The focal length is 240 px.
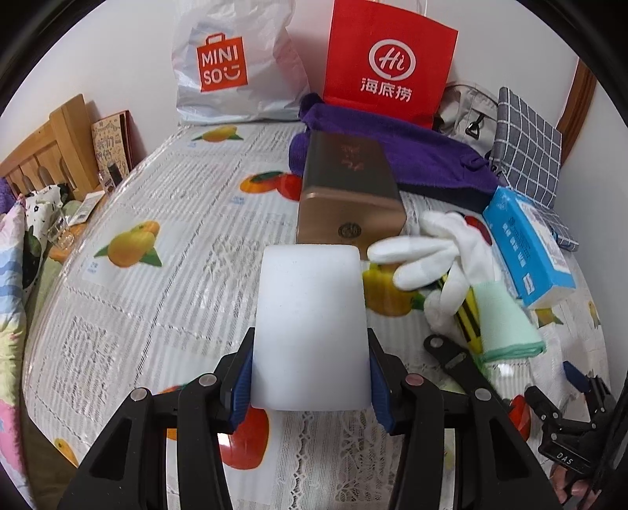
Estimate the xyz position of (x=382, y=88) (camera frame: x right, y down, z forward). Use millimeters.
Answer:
(134, -341, 334)

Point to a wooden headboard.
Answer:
(47, 153)

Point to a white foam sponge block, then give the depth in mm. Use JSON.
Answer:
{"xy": [309, 325], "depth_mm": 98}

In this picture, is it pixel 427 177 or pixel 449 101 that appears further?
pixel 449 101

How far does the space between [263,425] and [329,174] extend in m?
0.18

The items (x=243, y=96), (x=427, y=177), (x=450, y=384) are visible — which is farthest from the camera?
(x=243, y=96)

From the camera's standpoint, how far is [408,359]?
16.0 centimetres

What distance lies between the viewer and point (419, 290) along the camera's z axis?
0.642ft

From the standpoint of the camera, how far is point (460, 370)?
13.5 centimetres

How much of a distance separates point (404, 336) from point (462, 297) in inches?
2.13

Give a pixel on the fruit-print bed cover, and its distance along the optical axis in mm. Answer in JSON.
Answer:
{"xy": [156, 297], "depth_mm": 167}

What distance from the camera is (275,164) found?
0.28 m

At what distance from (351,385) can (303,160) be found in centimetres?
24.1

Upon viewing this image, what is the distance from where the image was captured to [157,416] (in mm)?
58

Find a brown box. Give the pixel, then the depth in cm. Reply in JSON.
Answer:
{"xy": [349, 195], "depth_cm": 16.2}

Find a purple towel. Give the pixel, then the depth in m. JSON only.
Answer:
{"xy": [412, 153], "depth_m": 0.354}

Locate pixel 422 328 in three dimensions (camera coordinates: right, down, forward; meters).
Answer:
(0.090, 0.045, 0.177)

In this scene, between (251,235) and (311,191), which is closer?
(311,191)

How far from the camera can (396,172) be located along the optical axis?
25.7 centimetres

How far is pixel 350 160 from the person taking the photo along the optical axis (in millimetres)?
192

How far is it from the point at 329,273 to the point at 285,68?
37.2 cm

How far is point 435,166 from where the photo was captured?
340 millimetres

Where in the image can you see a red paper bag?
[388,66]
